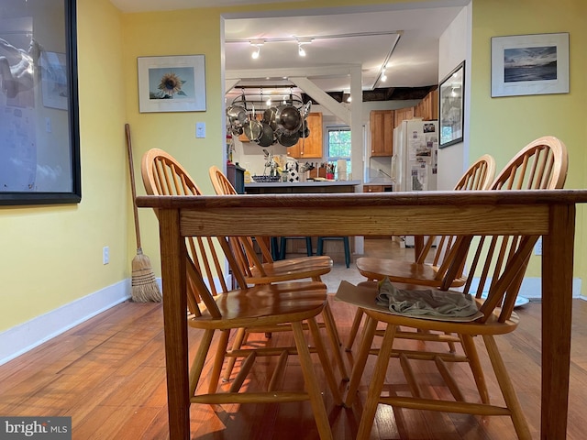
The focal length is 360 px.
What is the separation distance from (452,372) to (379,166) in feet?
17.2

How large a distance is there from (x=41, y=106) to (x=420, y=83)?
16.5 feet

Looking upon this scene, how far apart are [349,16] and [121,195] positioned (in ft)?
7.67

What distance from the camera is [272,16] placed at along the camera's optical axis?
2.78 meters

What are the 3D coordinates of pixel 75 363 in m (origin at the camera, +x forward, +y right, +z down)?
(1.65, -0.99, 0.65)

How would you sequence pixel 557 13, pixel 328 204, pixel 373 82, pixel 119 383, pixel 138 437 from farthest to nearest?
pixel 373 82, pixel 557 13, pixel 119 383, pixel 138 437, pixel 328 204

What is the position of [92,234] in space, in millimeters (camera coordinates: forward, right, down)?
(2377, -1315, 93)

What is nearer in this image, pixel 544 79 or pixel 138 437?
pixel 138 437

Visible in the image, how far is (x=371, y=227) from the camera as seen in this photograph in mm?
840

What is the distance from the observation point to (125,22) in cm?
277

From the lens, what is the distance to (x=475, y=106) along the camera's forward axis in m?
2.61

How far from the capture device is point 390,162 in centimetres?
638

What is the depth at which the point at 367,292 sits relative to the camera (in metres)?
1.20

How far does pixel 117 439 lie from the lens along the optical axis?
1.11 meters

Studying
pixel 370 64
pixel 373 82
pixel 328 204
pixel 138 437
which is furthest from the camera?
pixel 373 82

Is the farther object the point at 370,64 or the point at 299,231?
the point at 370,64

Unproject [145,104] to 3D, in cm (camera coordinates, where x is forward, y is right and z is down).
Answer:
(280, -114, -88)

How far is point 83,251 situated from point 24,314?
21.2 inches

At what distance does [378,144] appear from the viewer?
6.22 m

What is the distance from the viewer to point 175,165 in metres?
1.31

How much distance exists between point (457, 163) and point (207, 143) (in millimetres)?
1994

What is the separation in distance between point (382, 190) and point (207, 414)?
5.42 m

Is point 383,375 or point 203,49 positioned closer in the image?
point 383,375
